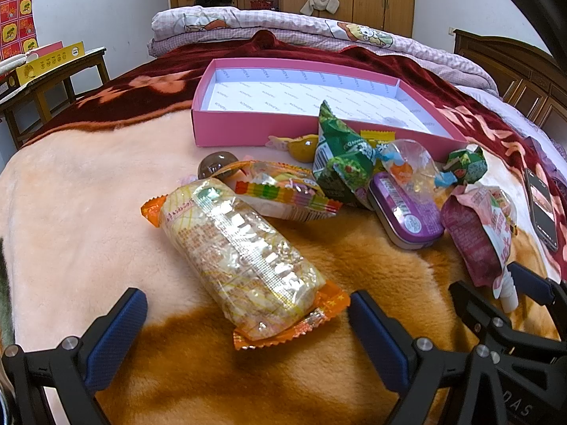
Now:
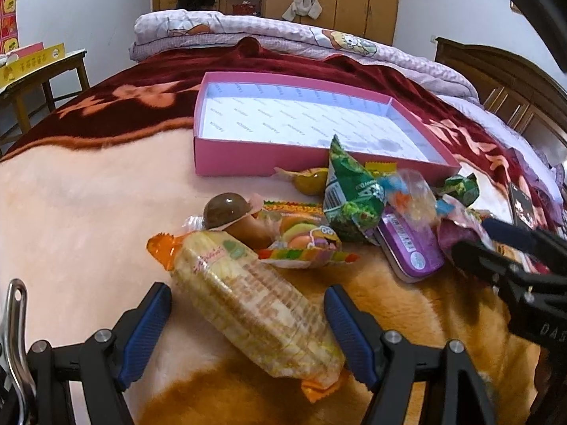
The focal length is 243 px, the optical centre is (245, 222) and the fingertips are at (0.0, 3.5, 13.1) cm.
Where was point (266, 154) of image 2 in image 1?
[260, 124]
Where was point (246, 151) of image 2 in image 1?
[241, 121]
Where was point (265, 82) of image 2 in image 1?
[271, 67]
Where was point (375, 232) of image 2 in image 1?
[367, 194]
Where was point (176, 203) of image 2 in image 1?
[174, 170]
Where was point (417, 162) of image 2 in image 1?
[418, 133]
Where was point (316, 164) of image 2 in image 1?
[309, 132]
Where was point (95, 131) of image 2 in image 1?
[110, 116]
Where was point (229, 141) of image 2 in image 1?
[224, 112]
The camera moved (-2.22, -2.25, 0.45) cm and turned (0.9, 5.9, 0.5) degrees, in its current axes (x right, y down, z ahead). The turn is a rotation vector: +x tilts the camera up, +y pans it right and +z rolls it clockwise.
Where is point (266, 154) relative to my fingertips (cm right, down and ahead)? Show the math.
Match in image 1: (260, 124)
Lens distortion: small
With the camera's turn undone = (260, 124) rotated by (-0.9, -5.9, -0.5) degrees = (234, 128)
Disparity in x = 234 - 266 = -32 px
Pixels from centre = 234 - 245 = -11 px
Depth = (focal length * move right - pixels from centre * move ahead) / disparity = (243 * (-2.22) - (-11) * 0.45) / (-32) = (-539.46 - (-4.95)) / (-32) = -534.51 / (-32) = 16.7 cm
Right of the camera = (x - centre x) * depth / focal length = (266 - 245) * 16.7 / 243 = 1.4 cm
Down from the camera = (y - centre y) * depth / focal length = (154 - 222) * 16.7 / 243 = -4.7 cm
From the fingertips = (right, down, depth) - fingertips = (1.4, -4.7, 16.7) - (0.0, 3.5, 13.1) = (1.4, -8.2, 3.6) cm
Would closing now pinch that exact spot? no
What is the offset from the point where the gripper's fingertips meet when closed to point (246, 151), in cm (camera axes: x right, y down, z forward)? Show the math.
Match in image 1: (241, 121)
Lens distortion: small
With the camera's turn undone = (241, 121) rotated by (-0.9, -5.9, -0.5) degrees = (215, 125)
Disparity in x = 215 - 246 = -31 px
Pixels from centre = 215 - 245 = -30 px
Depth = (focal length * move right - pixels from centre * move ahead) / disparity = (243 * (-2.22) - (-30) * 0.45) / (-31) = (-539.46 - (-13.5)) / (-31) = -525.96 / (-31) = 17.0 cm
Right of the camera = (x - centre x) * depth / focal length = (246 - 245) * 17.0 / 243 = 0.1 cm
Down from the camera = (y - centre y) * depth / focal length = (151 - 222) * 17.0 / 243 = -5.0 cm
From the fingertips = (right, down, depth) - fingertips = (0.1, -5.0, 17.0) - (0.0, 3.5, 13.1) = (0.1, -8.5, 3.9) cm
Would closing now pinch that exact spot? no
